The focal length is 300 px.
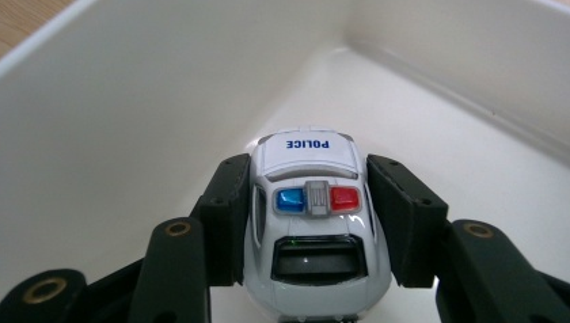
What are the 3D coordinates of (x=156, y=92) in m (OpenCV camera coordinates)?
(-0.042, -0.022, 0.095)

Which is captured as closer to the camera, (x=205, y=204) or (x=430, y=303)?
(x=205, y=204)

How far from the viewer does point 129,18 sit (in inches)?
3.01

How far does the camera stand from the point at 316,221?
8.1 centimetres

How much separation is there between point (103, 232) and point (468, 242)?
11.7 cm

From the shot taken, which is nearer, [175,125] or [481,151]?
[175,125]

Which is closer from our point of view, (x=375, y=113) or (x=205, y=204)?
(x=205, y=204)

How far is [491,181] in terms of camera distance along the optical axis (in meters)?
0.140

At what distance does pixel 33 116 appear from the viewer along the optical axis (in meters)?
0.070

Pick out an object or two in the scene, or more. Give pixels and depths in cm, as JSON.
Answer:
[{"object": "toy police car", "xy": [312, 223], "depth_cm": 8.1}]

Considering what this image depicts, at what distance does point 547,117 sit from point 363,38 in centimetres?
9.6

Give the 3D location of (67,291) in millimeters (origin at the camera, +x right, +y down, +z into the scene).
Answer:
(-41, 24, 54)

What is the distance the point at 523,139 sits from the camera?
146 millimetres

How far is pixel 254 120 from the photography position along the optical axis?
0.494 ft

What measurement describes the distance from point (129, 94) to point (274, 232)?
60 millimetres

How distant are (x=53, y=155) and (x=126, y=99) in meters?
0.025

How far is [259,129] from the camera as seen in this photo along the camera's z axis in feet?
0.503

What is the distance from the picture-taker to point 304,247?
0.079 meters
